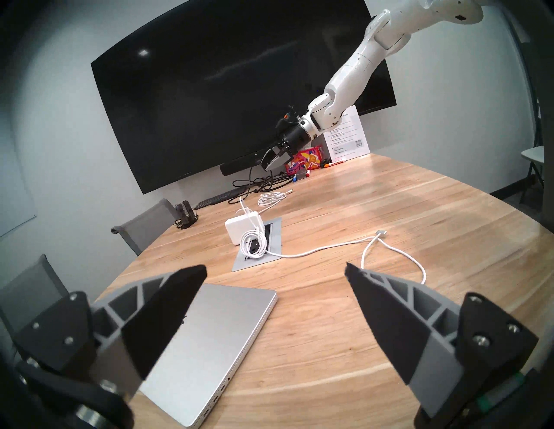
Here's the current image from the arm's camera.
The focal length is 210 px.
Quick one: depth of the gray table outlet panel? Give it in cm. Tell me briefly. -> 49.9 centimetres, roughly.
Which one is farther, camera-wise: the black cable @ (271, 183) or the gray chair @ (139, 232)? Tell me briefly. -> I'd go with the black cable.
